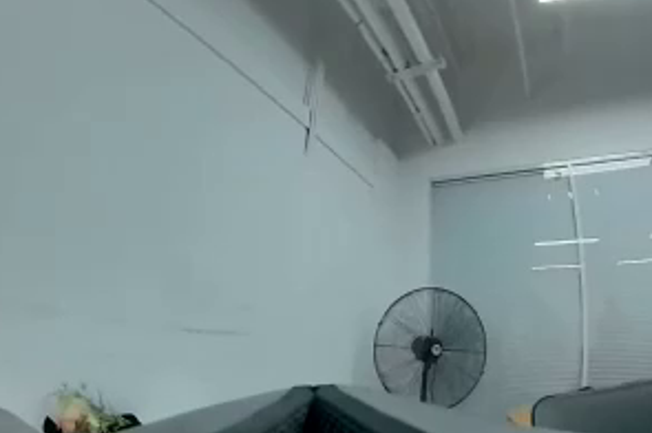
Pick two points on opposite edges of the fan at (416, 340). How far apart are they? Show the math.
Actual size ≈ 75.4 cm
Endpoints: (376, 330), (486, 358)
Size in the image = √((486 - 376)² + (358 - 330)²) = 114 px
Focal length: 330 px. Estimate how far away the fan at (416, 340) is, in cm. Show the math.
Distance from the camera = focal length × actual size / size in the image = 330 × 75.4 / 114 = 218.3 cm
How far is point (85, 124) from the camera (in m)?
0.872
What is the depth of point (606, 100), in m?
2.159
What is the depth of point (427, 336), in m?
2.097
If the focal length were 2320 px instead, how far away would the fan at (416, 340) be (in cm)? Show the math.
Distance from the camera = focal length × actual size / size in the image = 2320 × 75.4 / 114 = 1534.5 cm
